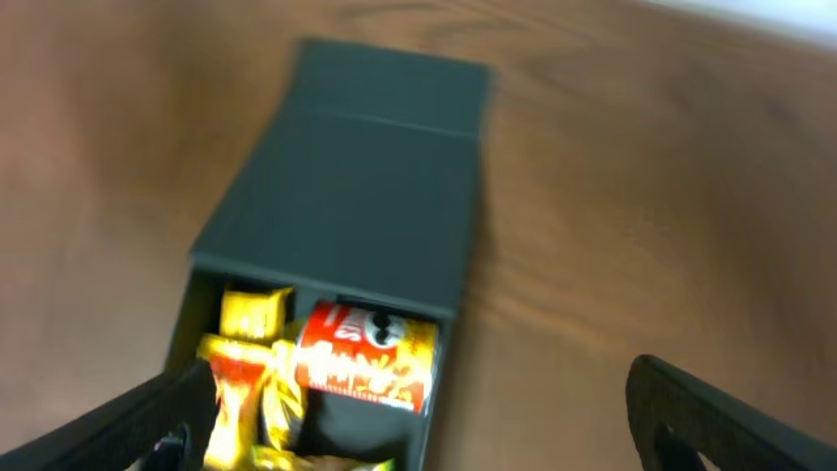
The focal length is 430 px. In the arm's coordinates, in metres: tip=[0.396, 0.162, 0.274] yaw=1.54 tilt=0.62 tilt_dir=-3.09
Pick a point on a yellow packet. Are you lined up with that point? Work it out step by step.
Yellow packet: at (251, 309)
Where the gripper would land, going straight down: (431, 339)
Error right in the image: about -0.149 m
Error up in the image: about 0.019 m
Image right, in the arm's axes = (cos(yaw), sin(yaw)) = (cos(1.54), sin(1.54)) = (0.031, 1.000)
Image up, in the arm's axes = (-sin(yaw), cos(yaw)) = (-1.000, 0.031)
Move = error right * image right + error up * image up = -0.149 * (0.031, 1.000) + 0.019 * (-1.000, 0.031) = (-0.024, -0.148) m
Goal = tip + move = (0.396, 0.162) + (-0.024, -0.148) = (0.372, 0.014) m
Length of the move = sqrt((-0.024)^2 + (-0.148)^2) = 0.150 m
Lined up (within 0.02 m)? 0.150 >= 0.02, so no
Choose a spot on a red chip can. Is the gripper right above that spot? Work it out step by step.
Red chip can: at (368, 351)
Where the gripper would land, going straight down: (431, 339)
Error right in the image: about -0.045 m
Error up in the image: about -0.009 m
Image right, in the arm's axes = (cos(yaw), sin(yaw)) = (cos(1.54), sin(1.54)) = (0.031, 1.000)
Image up, in the arm's axes = (-sin(yaw), cos(yaw)) = (-1.000, 0.031)
Move = error right * image right + error up * image up = -0.045 * (0.031, 1.000) + (-0.009) * (-1.000, 0.031) = (0.008, -0.045) m
Goal = tip + move = (0.396, 0.162) + (0.008, -0.045) = (0.404, 0.117) m
Length of the move = sqrt(0.008^2 + (-0.045)^2) = 0.046 m
Lined up (within 0.02 m)? 0.046 >= 0.02, so no
